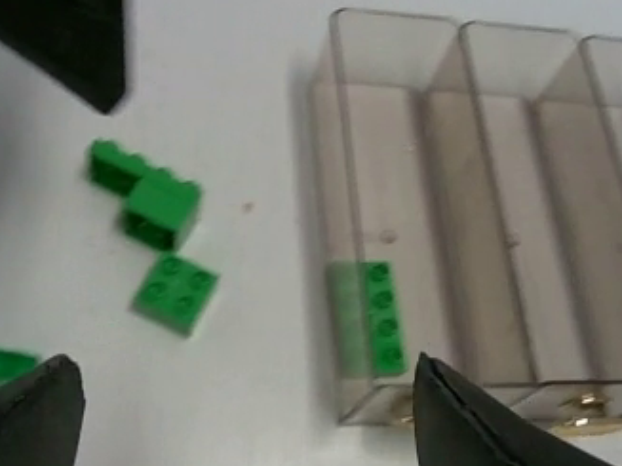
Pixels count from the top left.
To bring the small green brick at pixel <174, 295> into line with the stationary gripper, toward which side of the picture should it be moved? right
Relative to the square green brick at pixel <160, 206>, is the gripper on the right or the left in this photo? right
Looking from the square green brick at pixel <160, 206> in the image, is the small green brick at pixel <174, 295> up or down? down
